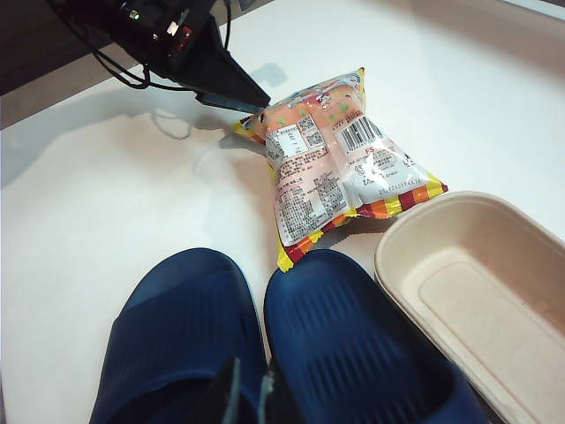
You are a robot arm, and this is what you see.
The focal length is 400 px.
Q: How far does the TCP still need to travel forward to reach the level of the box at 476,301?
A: 15.6 cm.
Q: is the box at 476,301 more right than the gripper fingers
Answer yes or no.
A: Yes.
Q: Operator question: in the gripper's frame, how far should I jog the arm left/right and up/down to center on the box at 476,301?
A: 14.3 cm right, 12.8 cm down.
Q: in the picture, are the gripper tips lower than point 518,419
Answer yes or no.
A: No.
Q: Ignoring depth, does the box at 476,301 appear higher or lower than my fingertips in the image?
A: Higher.
